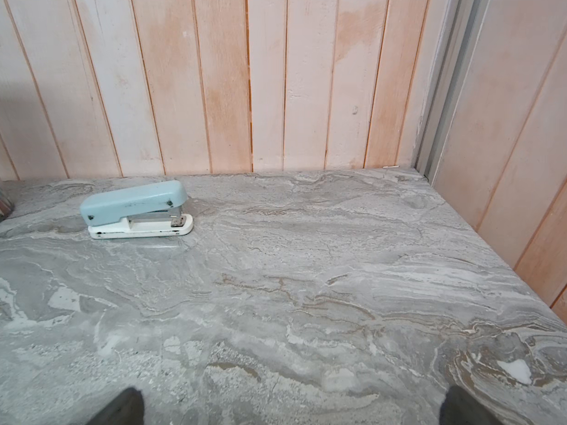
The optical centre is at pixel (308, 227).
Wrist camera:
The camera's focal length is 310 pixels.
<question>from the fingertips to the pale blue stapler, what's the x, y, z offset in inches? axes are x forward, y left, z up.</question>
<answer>(8.6, 5.9, 2.6)</answer>
